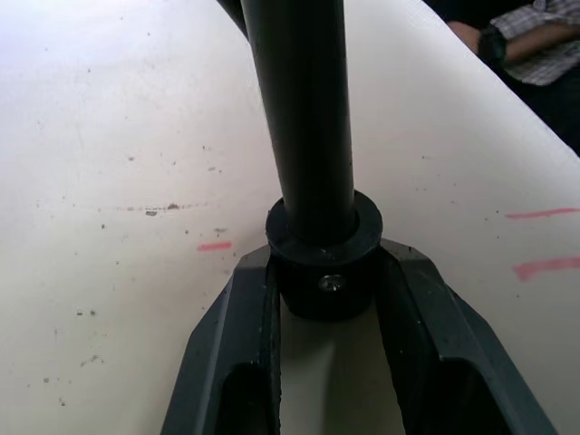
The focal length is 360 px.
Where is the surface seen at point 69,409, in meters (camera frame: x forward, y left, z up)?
(0.085, 0.053, -0.047)

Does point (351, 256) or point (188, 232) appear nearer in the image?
point (351, 256)

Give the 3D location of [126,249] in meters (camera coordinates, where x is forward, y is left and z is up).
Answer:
(0.114, 0.053, -0.010)

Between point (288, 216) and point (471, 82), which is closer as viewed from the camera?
point (288, 216)

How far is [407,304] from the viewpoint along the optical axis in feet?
0.218

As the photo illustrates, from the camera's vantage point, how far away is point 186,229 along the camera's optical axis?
118mm

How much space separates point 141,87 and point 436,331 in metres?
0.182

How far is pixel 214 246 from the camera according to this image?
112 millimetres

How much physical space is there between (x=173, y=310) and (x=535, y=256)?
10.5 cm

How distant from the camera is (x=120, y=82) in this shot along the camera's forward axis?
190 mm

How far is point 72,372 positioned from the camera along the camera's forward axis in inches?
3.56

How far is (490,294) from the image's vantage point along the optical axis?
93 millimetres

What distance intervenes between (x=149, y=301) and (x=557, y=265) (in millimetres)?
117

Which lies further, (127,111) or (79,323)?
(127,111)

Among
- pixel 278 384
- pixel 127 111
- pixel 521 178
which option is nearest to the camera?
pixel 278 384

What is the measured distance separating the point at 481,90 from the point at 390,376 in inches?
5.75

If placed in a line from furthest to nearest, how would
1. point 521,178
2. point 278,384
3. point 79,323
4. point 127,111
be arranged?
point 127,111 → point 521,178 → point 79,323 → point 278,384

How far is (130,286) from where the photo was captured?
10.5 centimetres

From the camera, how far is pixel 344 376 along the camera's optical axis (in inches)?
3.32

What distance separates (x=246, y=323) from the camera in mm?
63

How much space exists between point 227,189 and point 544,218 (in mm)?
106

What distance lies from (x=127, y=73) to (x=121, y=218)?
0.112 m

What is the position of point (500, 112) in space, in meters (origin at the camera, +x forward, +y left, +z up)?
(0.154, -0.092, 0.046)
